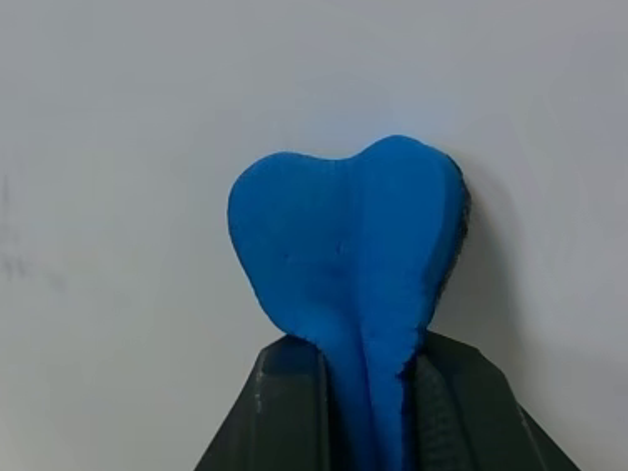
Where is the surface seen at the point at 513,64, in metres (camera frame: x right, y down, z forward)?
(0.028, -0.024, 0.096)

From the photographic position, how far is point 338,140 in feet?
0.36

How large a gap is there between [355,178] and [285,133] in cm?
1.9

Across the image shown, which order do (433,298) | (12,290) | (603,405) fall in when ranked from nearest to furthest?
(433,298) → (603,405) → (12,290)

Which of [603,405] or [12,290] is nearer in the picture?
[603,405]

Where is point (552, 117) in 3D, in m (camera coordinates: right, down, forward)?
(0.034, -0.017, 0.097)

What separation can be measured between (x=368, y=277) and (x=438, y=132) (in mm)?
27

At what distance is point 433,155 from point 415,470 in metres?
0.04

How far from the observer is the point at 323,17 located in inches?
3.94

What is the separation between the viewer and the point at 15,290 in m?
0.14

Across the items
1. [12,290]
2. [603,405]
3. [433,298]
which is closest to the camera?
[433,298]

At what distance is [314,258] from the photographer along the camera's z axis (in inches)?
3.74

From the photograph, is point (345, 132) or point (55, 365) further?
point (55, 365)

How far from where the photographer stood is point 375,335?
0.09 meters

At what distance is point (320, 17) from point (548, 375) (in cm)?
7.1

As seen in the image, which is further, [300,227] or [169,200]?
[169,200]

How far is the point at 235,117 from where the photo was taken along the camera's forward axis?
0.363 feet

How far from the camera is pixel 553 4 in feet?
0.30

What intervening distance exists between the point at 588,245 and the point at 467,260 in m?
0.02

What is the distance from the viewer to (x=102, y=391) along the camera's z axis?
0.15m

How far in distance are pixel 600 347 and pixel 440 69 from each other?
5.3 cm

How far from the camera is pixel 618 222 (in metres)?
0.10

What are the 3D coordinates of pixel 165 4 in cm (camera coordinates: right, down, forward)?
(-2.3, -3.6, 10.5)
